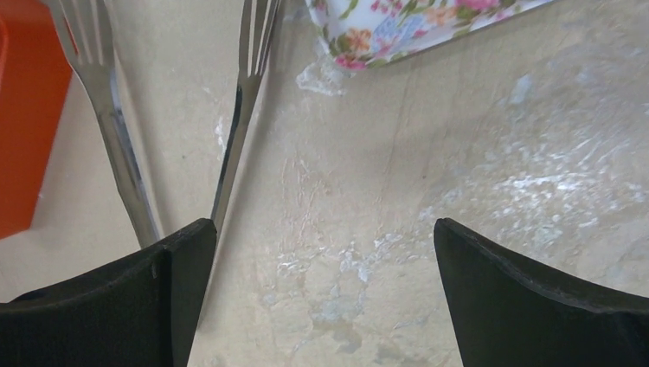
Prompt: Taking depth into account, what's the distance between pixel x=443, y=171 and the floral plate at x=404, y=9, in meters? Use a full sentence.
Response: Measured in 3D, the distance from pixel x=443, y=171 to the floral plate at x=404, y=9 is 0.095 metres.

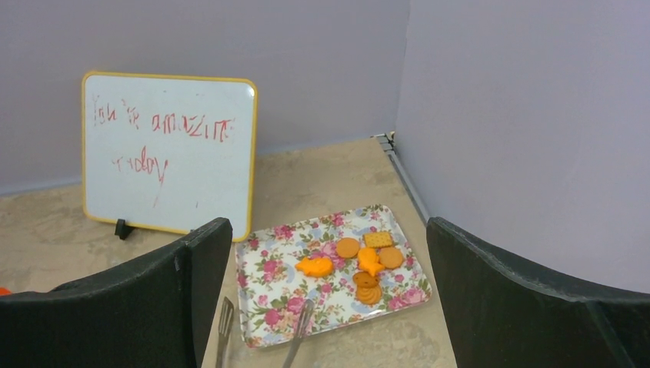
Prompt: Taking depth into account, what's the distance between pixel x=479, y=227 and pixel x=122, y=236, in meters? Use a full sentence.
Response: Measured in 3D, the distance from pixel x=479, y=227 to pixel x=122, y=236 is 0.635 metres.

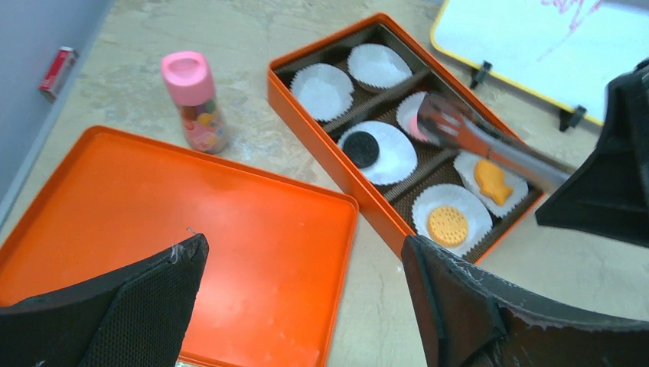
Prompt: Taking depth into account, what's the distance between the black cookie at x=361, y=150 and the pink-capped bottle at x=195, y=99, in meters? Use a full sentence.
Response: Measured in 3D, the distance from the black cookie at x=361, y=150 to the pink-capped bottle at x=195, y=99 is 0.190 metres.

